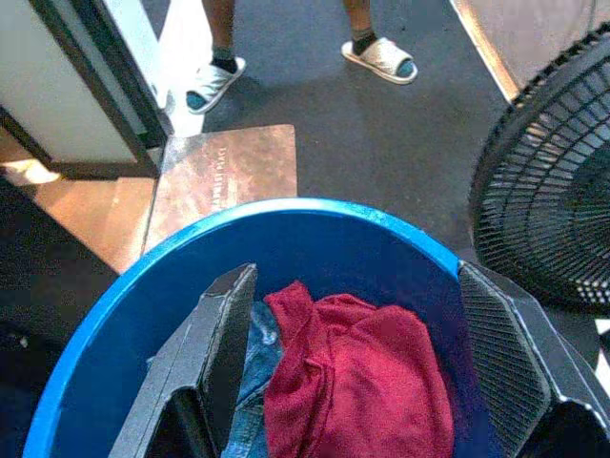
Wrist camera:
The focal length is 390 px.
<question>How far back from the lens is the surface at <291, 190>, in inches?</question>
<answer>40 in</answer>
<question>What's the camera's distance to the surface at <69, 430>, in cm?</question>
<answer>25 cm</answer>
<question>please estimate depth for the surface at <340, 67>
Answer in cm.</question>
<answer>127 cm</answer>
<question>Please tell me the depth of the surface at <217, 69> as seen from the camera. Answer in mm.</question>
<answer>1214 mm</answer>
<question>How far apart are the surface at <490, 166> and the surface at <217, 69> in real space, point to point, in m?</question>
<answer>1.08 m</answer>
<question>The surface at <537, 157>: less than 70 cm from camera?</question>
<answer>Yes</answer>
